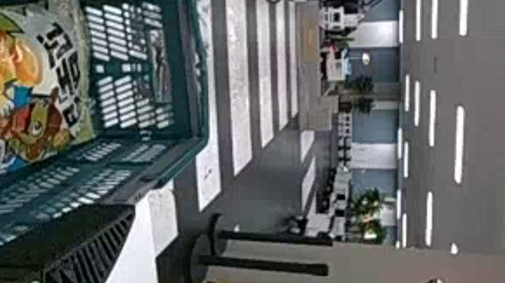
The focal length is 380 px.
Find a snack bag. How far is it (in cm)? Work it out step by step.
Location: (25, 99)
Endpoints: (16, 7), (29, 164)
Span in pixels = sqrt((29 - 16)^2 + (164 - 7)^2) = 158 px
Actual span: about 14.7 cm
Depth = focal length * actual span / span in pixels = 380 * 14.7 / 158 = 35.4 cm
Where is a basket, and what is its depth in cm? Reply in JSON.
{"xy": [150, 139], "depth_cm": 48.0}
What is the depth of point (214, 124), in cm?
285.9
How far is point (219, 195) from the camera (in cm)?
297.3
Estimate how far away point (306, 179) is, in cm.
768.6
